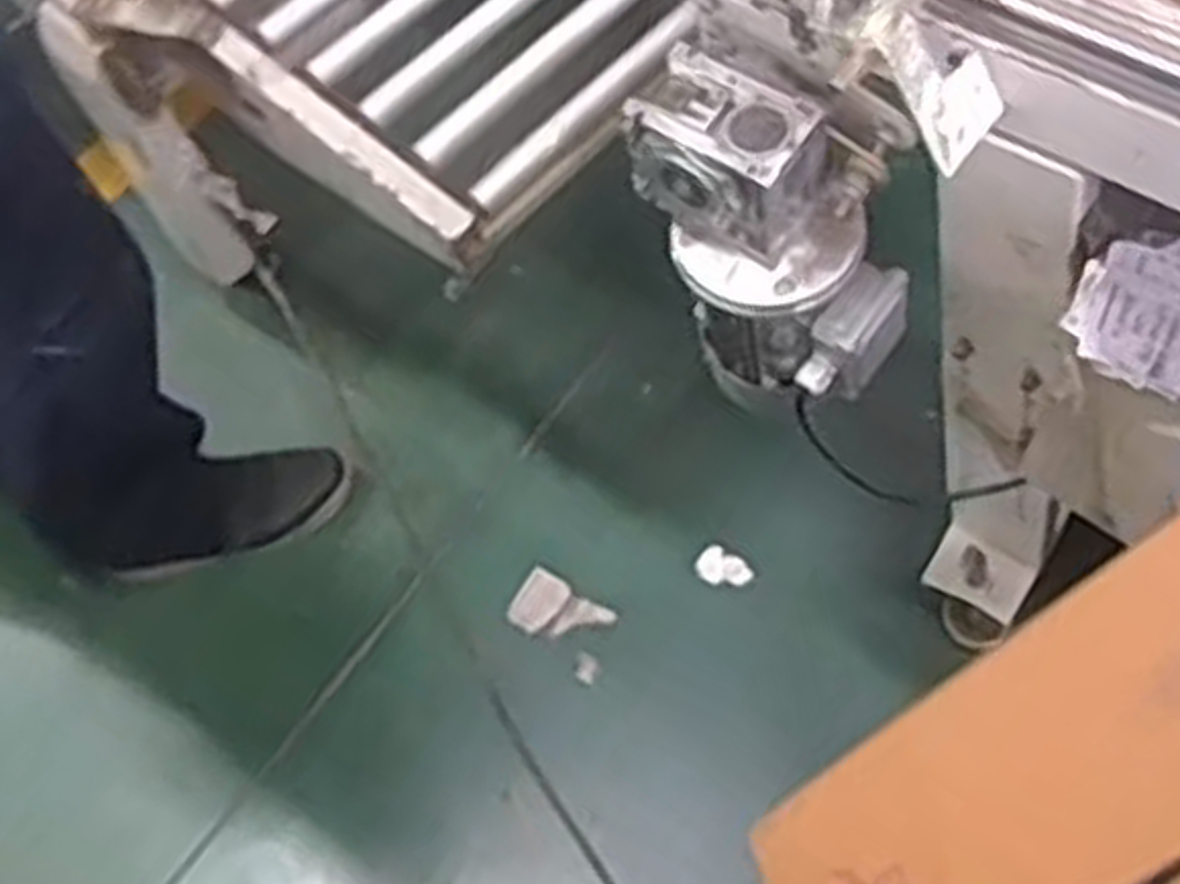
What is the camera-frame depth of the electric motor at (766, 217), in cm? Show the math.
Edge pixels: (698, 31), (849, 399)
Real span across the view ≈ 28.5 cm
Apparent span = √((849 − 698)² + (399 − 31)²) = 398 px
Focal length ≈ 1470 px
Depth = focal length × real span / apparent span = 1470 × 28.5 / 398 = 105.3 cm
